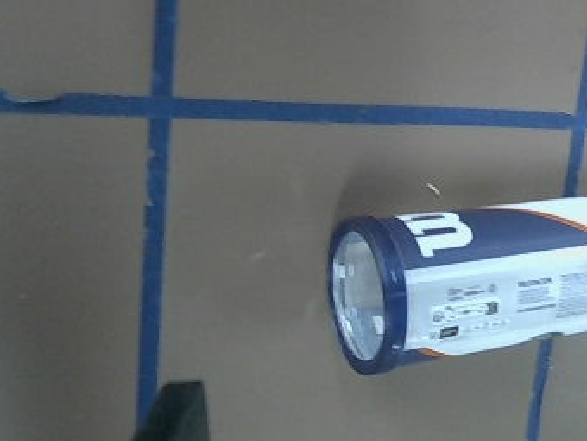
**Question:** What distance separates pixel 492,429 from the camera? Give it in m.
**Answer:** It's about 0.484 metres away.

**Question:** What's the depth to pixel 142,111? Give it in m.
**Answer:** 0.378 metres from the camera.

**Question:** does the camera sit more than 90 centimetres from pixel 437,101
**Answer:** no

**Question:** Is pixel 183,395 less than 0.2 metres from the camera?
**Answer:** yes

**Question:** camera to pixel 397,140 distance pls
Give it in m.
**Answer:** 0.423 metres or so.

